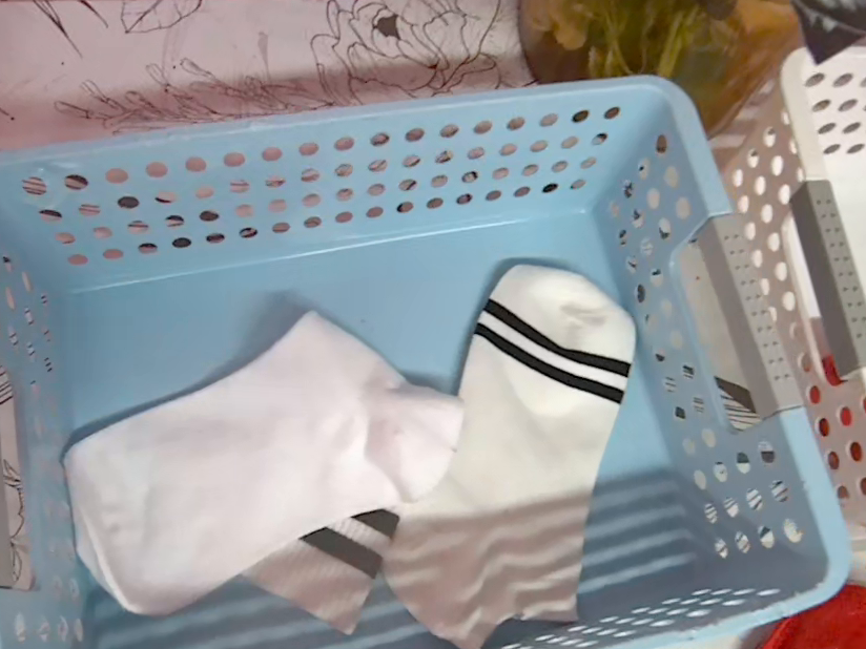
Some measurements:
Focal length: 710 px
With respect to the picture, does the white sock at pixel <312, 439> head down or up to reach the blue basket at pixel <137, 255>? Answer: Up
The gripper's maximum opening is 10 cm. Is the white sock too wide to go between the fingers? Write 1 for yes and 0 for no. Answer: 0
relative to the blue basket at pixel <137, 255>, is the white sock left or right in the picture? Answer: Right
